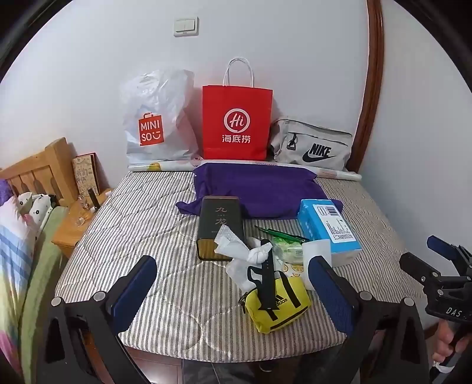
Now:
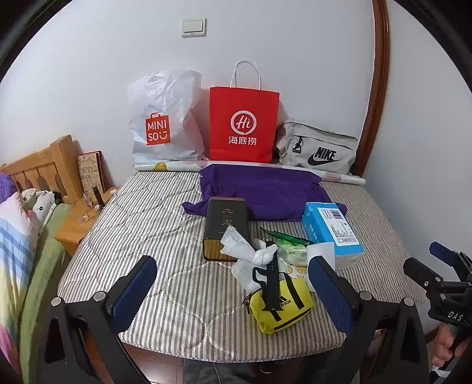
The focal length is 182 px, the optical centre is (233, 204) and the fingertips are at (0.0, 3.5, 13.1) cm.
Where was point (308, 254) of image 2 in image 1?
[303, 252]
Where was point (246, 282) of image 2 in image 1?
[241, 282]
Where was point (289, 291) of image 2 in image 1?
[285, 289]
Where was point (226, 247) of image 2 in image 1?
[220, 246]
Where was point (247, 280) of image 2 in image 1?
[242, 279]
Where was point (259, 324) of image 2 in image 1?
[255, 324]
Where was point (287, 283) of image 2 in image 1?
[282, 281]
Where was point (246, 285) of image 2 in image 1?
[241, 284]
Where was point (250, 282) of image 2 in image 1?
[246, 281]
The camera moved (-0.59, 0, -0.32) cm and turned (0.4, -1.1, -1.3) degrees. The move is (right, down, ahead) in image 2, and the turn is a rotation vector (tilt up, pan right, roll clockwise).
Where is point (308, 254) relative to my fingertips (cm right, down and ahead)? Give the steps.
Same point in image 1: (303, 252)
Lens distortion: small
Corrected for the turn = (303, 252) rotated by (-0.4, 1.1, 1.3) degrees = (306, 255)
Shift in x = 306 - 308 = -2 px, too small to triangulate
Depth by eye: about 27.5 cm
Right of the camera: about 12.5 cm
Down from the camera: about 8.3 cm
Offset = (right, down, depth) - fingertips = (12.5, 8.3, 27.5) - (0.0, 3.5, 13.1) = (12.5, 4.8, 14.4) cm
Between the fingers? no
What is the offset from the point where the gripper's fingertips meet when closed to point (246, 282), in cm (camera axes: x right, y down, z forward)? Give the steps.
Same point in image 1: (241, 282)
Lens distortion: small
Corrected for the turn = (241, 282) rotated by (-0.4, 1.1, 1.3) degrees = (243, 284)
Shift in x = 243 - 246 = -3 px, too small to triangulate
Depth by eye: about 27.0 cm
Right of the camera: about 2.0 cm
Down from the camera: about 12.4 cm
Offset = (right, down, depth) - fingertips = (2.0, 12.4, 27.0) - (0.0, 3.5, 13.1) = (2.0, 8.9, 13.9) cm
Between the fingers? no
